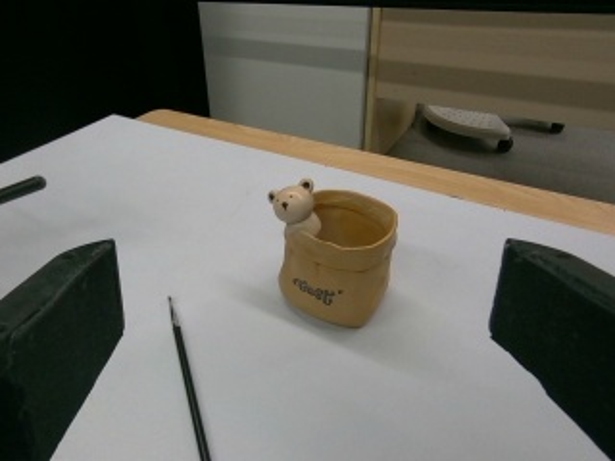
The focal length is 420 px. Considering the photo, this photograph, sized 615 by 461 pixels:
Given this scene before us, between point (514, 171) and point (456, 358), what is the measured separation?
1.651m

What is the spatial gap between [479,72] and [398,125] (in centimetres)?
57.4

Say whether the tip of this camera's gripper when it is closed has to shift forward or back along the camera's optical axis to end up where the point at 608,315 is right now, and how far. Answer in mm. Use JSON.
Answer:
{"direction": "back", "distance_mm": 41}

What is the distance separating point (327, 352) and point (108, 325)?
22.9 centimetres

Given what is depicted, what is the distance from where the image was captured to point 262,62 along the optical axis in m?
1.635

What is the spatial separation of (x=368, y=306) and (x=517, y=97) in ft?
4.276

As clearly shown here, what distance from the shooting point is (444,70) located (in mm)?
1406

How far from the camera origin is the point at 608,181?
1.674m

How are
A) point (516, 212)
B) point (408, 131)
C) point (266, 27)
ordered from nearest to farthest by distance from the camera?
1. point (516, 212)
2. point (266, 27)
3. point (408, 131)

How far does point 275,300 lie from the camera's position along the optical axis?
1.095 feet

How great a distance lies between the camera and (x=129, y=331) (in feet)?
1.008

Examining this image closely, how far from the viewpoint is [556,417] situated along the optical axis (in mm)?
259

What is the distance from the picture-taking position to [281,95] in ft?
5.512

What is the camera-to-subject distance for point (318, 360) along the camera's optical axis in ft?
0.947

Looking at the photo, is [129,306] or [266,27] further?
[266,27]

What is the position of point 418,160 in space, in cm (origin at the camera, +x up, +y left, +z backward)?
(29.8, -46.3, -182.1)

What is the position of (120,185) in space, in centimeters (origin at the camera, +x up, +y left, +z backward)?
(5.5, 22.7, -48.6)

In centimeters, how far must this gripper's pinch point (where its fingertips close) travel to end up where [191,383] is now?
19.7

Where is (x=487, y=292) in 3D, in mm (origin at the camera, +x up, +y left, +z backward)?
(-49, -140, -342)

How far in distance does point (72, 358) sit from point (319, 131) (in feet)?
5.540

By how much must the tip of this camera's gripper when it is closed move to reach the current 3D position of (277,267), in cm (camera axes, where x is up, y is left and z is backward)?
(-2.6, 2.5, -25.4)

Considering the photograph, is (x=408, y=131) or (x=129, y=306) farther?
(x=408, y=131)

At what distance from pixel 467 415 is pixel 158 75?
5.154ft

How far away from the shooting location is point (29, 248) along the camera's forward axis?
1.278ft

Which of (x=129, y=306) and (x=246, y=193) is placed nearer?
(x=129, y=306)

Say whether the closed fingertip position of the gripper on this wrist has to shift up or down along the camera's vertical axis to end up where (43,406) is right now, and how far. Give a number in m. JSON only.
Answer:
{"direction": "down", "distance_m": 0.021}

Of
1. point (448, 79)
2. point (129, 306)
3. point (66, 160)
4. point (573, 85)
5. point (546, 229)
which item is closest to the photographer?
point (129, 306)
